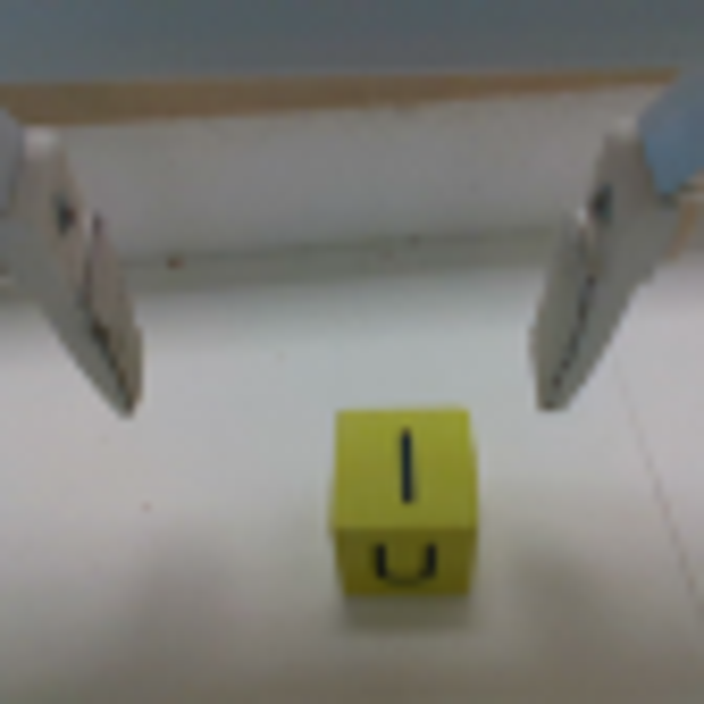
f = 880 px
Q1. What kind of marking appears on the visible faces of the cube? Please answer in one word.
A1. Letters

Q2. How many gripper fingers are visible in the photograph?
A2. There are two gripper fingers visible.

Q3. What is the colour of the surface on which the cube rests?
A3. White or light grey

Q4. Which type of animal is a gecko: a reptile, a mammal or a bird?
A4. A reptile

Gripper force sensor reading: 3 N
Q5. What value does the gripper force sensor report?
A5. 3 N

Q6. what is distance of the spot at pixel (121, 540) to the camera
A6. 9.3in

